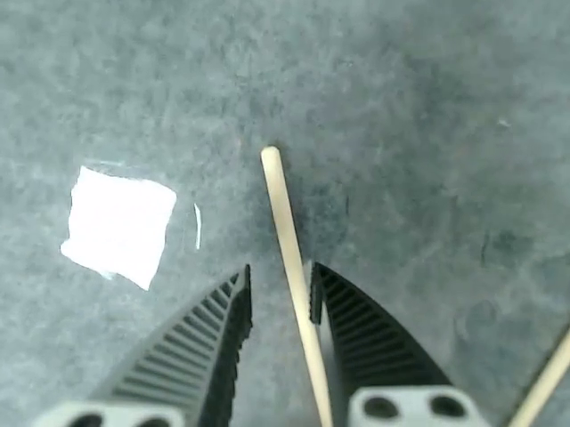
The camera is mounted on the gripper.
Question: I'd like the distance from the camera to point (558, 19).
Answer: approx. 12.3 cm

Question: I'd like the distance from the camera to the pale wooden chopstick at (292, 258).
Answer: approx. 13.9 cm

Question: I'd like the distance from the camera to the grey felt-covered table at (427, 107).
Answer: approx. 12.8 cm

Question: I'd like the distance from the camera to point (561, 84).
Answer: approx. 12.8 cm

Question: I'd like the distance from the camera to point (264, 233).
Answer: approx. 13.7 cm

